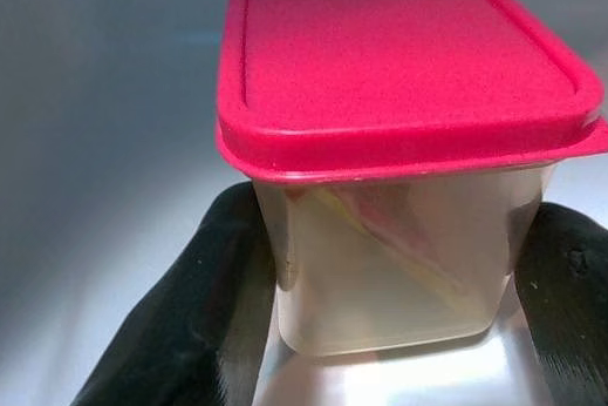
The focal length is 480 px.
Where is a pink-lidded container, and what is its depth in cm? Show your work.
Pixel: (401, 109)
Edges: (229, 161), (601, 117)
Size in the image = sqrt((601 - 229)^2 + (161 - 117)^2) = 375 px
Real size: about 5.8 cm
Distance from the camera = focal length * real size / size in the image = 480 * 5.8 / 375 = 7.4 cm
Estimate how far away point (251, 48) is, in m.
0.087
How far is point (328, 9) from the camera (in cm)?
10.1
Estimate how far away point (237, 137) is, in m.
0.067
